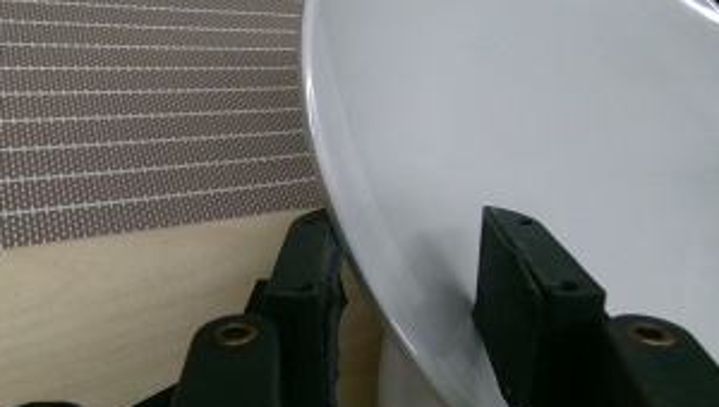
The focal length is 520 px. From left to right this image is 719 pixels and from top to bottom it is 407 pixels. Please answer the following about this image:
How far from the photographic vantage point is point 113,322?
0.156m

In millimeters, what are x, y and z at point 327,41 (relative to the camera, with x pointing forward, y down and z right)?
(102, -31, -6)

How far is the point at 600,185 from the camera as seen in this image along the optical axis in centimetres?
15.8

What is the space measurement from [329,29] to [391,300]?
54mm

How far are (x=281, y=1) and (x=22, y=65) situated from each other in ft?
0.417

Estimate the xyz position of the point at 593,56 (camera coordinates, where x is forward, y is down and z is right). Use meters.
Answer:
(0.174, -0.049, 0.078)

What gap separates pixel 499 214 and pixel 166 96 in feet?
0.533

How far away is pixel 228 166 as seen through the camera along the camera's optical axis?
0.666ft

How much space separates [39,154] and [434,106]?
138 millimetres

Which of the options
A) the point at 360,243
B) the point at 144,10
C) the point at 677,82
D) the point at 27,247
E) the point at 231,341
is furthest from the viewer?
the point at 144,10

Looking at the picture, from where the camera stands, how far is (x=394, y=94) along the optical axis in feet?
0.374

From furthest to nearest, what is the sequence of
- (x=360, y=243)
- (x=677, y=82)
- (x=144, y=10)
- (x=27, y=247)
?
(x=144, y=10) → (x=677, y=82) → (x=27, y=247) → (x=360, y=243)

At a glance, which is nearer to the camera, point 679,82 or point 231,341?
point 231,341

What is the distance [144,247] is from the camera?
17.3 cm

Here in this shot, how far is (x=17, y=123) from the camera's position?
0.182 m

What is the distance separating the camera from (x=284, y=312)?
74 mm

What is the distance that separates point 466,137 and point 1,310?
0.138m

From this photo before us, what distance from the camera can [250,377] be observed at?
0.061 meters

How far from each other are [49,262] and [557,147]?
158 millimetres

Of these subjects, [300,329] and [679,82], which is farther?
[679,82]

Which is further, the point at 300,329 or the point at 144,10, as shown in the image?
the point at 144,10

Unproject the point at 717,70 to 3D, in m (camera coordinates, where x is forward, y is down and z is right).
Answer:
(0.189, -0.049, 0.131)

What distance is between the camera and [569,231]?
0.141 meters
